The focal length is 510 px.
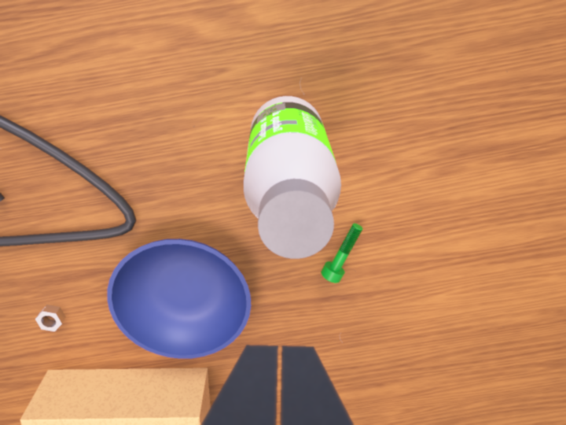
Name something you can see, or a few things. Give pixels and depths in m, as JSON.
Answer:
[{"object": "bottle", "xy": [291, 178], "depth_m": 0.210}, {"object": "nut", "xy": [49, 323], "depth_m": 0.372}, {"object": "bowl", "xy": [178, 298], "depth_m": 0.365}, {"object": "bolt", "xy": [341, 256], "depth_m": 0.344}]

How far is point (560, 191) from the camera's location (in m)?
0.340

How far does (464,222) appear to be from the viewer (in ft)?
1.142

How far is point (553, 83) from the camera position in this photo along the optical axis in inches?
12.16

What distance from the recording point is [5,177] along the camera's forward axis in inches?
12.88

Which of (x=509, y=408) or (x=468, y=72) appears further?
(x=509, y=408)

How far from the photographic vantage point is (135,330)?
357 millimetres

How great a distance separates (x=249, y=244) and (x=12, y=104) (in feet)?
0.559

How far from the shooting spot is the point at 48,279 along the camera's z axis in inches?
14.19

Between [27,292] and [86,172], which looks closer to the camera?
[86,172]

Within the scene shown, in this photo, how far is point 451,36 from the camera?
0.971 feet

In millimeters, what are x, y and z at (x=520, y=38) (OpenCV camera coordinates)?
(138, -101, 297)

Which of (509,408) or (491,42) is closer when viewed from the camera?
(491,42)

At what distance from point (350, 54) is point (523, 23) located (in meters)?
0.101

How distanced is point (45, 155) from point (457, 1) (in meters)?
0.264

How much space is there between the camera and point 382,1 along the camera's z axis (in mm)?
287

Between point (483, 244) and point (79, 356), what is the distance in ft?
1.018

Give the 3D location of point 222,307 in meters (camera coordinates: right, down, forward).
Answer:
(-0.044, 0.068, 0.366)
